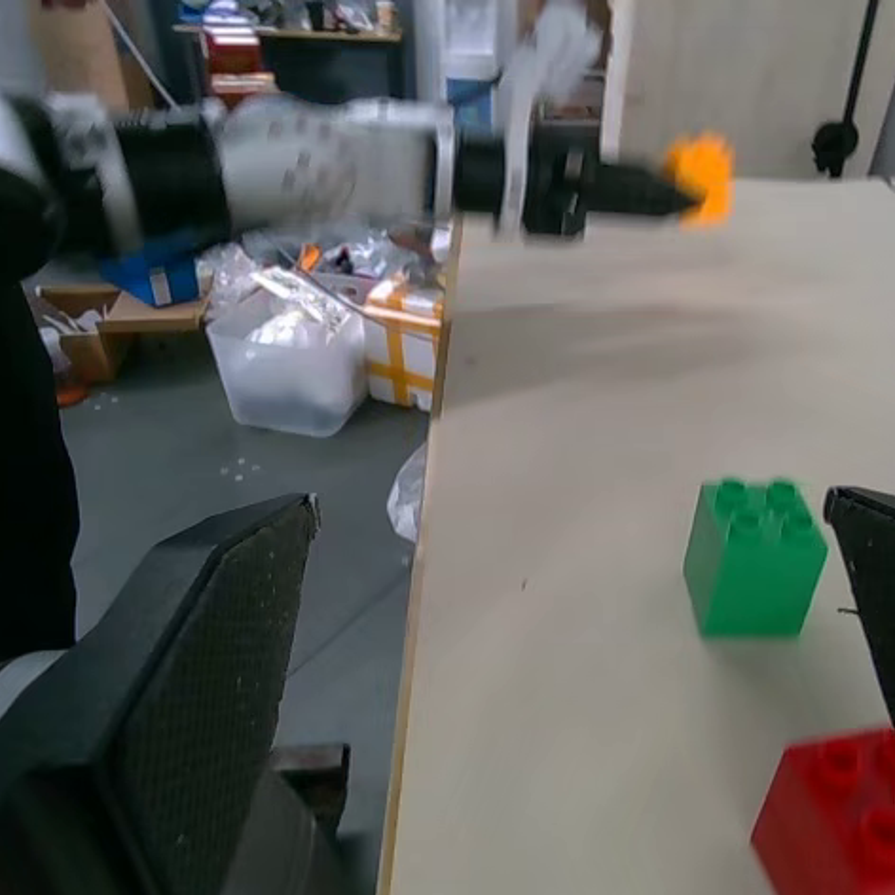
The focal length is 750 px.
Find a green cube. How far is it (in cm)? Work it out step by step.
Pixel: (757, 548)
Endpoints: (754, 486), (754, 634)
Size in the image = 634 − 486 = 148 px
Physical size ≈ 4.7 cm
Distance = focal length × physical size / size in the image = 750 × 4.7 / 148 = 23.8 cm
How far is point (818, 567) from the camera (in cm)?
22.2
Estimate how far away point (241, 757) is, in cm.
7.4
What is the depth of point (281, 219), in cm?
36.9
